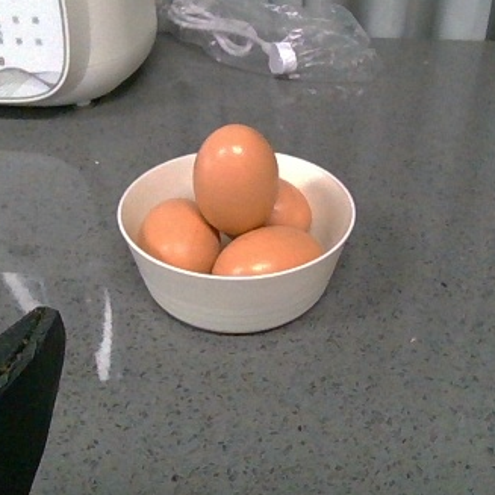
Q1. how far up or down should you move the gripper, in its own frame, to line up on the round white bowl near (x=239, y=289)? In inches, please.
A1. 3.8 down

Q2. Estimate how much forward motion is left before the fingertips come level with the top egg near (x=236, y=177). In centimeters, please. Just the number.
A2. 16.8

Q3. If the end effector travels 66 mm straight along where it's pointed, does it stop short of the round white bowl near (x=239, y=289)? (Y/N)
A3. Y

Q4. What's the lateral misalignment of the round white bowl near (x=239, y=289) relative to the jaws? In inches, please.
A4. 0.5 left

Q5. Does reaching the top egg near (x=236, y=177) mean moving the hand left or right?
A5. left

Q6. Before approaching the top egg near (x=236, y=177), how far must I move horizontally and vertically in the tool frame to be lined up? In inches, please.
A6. 0.5 left, then 2.6 down

